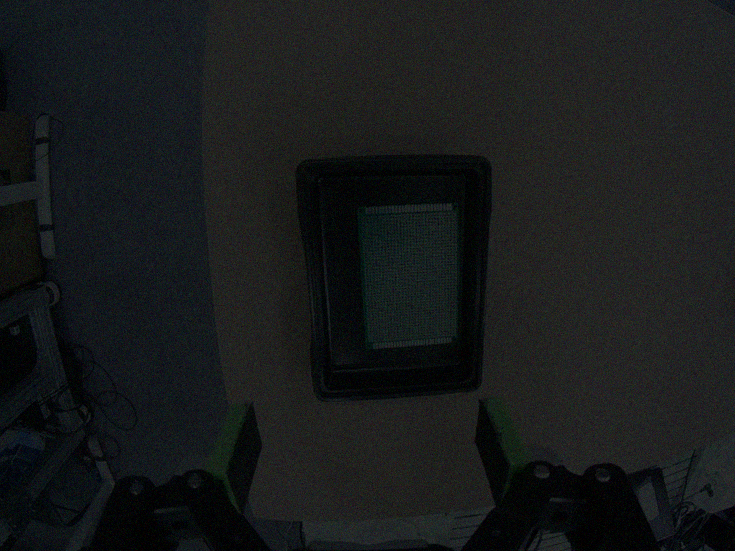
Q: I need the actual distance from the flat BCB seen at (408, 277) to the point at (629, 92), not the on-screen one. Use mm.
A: approximately 270mm
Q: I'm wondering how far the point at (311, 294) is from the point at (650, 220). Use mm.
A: approximately 323mm
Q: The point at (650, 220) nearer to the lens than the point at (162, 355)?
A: yes
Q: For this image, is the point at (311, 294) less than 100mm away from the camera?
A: no
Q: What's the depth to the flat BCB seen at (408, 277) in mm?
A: approximately 330mm
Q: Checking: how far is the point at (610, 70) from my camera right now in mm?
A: approximately 292mm
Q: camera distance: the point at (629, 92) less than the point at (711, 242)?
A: yes
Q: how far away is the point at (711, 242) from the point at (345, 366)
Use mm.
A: approximately 417mm
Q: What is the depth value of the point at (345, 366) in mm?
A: approximately 348mm
